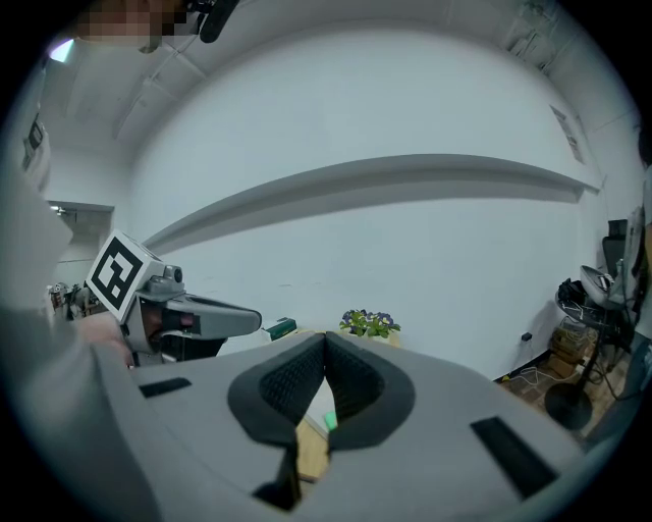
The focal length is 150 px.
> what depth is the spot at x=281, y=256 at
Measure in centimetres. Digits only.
78.7
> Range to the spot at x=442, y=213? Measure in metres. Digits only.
0.613
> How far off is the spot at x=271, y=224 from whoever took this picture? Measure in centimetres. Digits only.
78.6
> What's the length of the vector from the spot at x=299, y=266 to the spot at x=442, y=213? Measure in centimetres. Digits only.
75.1
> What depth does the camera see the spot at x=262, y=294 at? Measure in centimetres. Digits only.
82.9
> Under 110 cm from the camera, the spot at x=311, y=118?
yes
